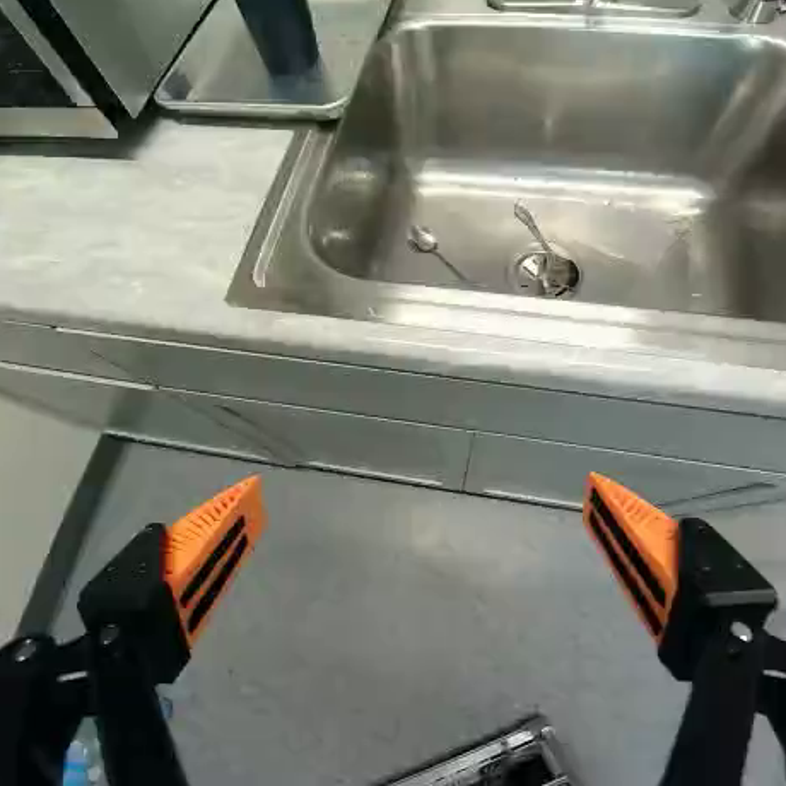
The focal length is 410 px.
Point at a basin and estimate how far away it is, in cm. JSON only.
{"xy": [626, 137], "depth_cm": 59.1}
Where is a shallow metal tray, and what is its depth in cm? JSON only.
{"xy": [207, 84], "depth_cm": 46.9}
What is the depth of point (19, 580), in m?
1.034
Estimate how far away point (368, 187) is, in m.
0.538
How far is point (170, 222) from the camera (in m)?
0.421
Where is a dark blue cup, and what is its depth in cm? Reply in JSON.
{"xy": [269, 17], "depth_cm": 43.2}
